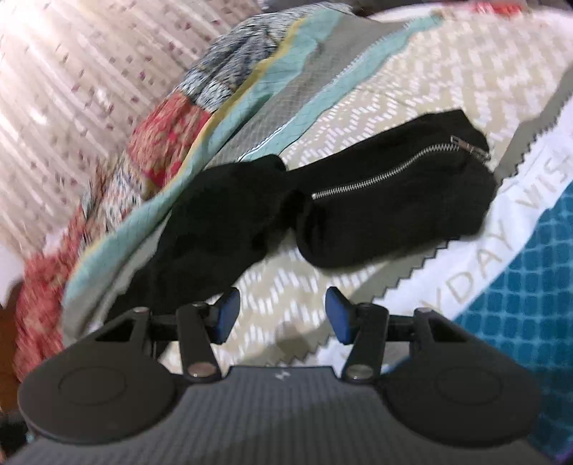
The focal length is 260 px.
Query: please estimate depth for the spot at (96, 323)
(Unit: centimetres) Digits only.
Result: 59.4
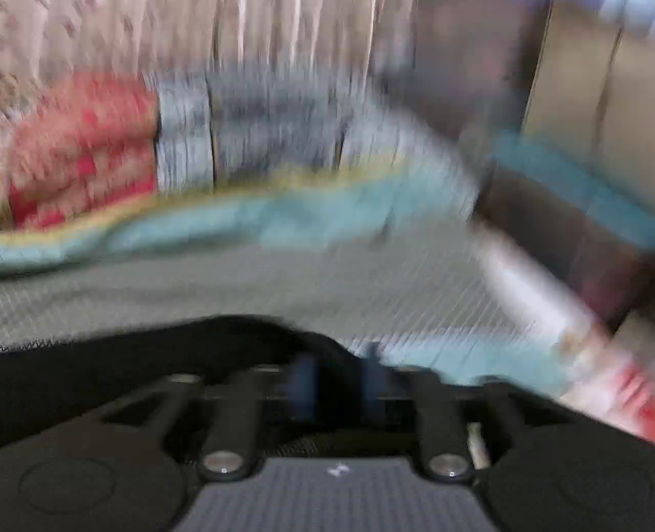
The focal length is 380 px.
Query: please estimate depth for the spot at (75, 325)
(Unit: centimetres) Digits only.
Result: 34.4
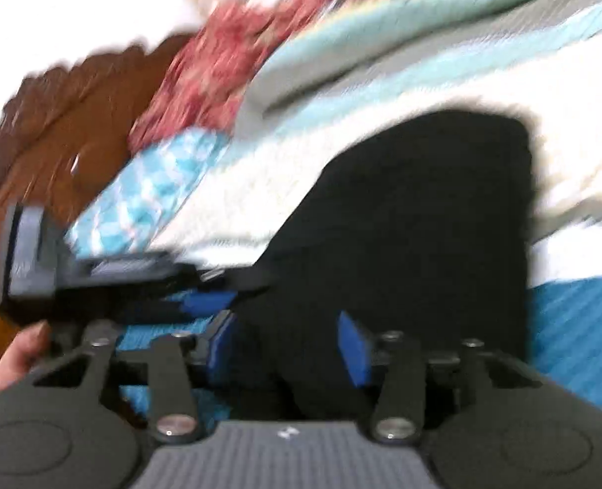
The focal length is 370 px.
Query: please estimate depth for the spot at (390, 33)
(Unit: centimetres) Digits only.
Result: 58.4
